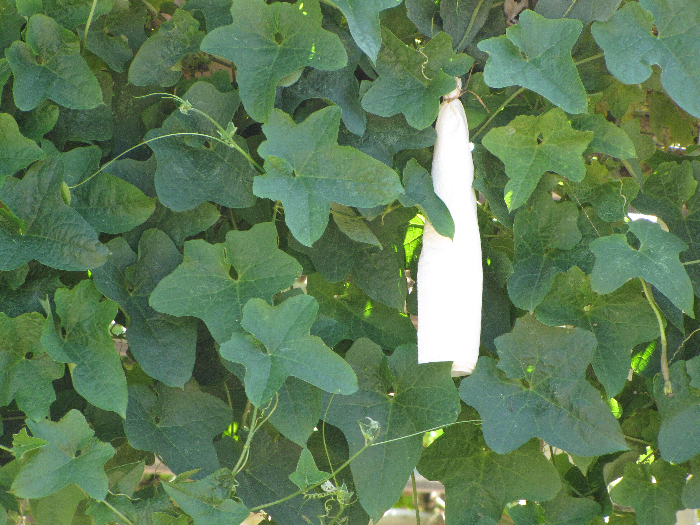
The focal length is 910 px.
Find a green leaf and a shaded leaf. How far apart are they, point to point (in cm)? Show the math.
Green leaf: pixel (390, 416), depth ≈ 91.8 cm
Shaded leaf: pixel (543, 393), depth ≈ 90.4 cm
Gap in the image plane ≈ 15.3 cm
Depth gap = 91.8 - 90.4 = 1.4 cm
Distance = sqrt(gap in the image plane^2 + depth gap^2) = sqrt(15.3^2 + 1.4^2) = 15.4 cm
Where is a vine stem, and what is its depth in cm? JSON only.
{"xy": [349, 461], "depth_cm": 87.9}
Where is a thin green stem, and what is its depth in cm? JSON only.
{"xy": [141, 144], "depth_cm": 89.8}
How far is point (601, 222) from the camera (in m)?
0.952
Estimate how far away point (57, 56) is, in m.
0.865
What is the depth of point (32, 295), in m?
0.867
